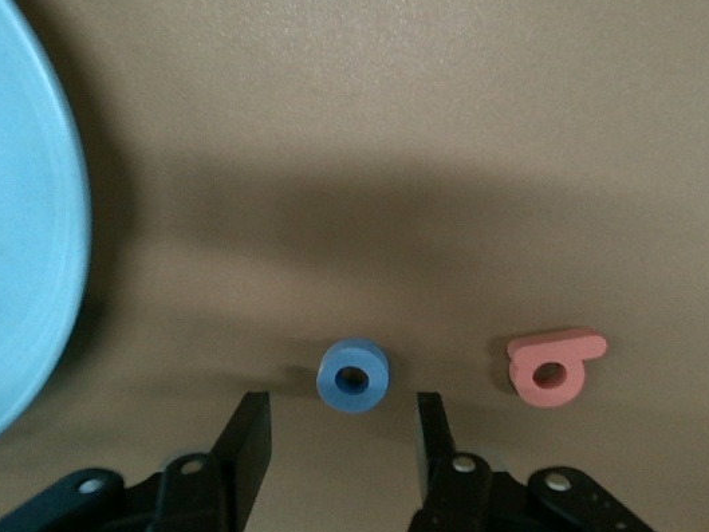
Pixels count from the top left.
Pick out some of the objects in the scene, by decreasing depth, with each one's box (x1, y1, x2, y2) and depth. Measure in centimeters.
- pink letter toy: [507, 327, 607, 407], 18.6 cm
- blue ring: [316, 338, 389, 413], 18.4 cm

